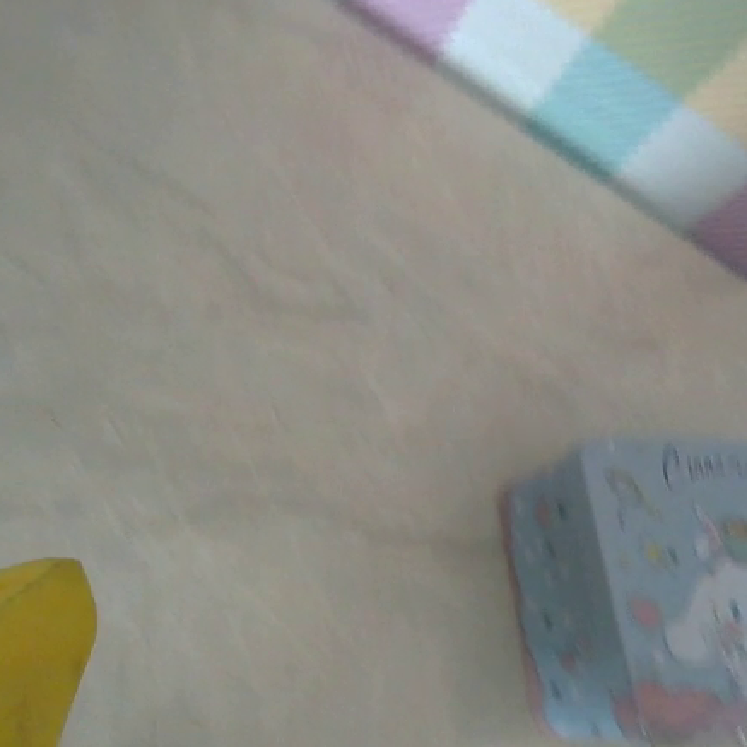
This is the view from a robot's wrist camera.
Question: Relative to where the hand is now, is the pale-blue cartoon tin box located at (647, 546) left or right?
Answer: right

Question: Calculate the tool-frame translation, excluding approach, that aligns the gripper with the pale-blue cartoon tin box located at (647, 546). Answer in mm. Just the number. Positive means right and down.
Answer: (100, 143)

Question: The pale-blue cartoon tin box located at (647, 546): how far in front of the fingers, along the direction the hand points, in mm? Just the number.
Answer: 161

